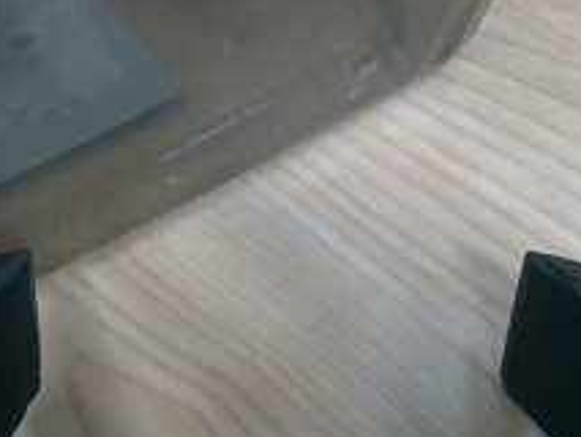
At what distance from the camera does the table at (345, 381) appear, in m?
Approx. 0.104 metres
At what distance from the camera does the point at (364, 255) appear, in m?
Approx. 0.119 metres
At what distance from the camera does the point at (525, 285) appear, in m?
Approx. 0.090 metres
At what distance from the camera does the point at (69, 233) appear, in m?
Approx. 0.099 metres
At what distance from the camera does the point at (140, 165) appear, in m?
Approx. 0.111 metres
At what distance from the camera does the point at (571, 320) appear, in m?
Approx. 0.081 metres
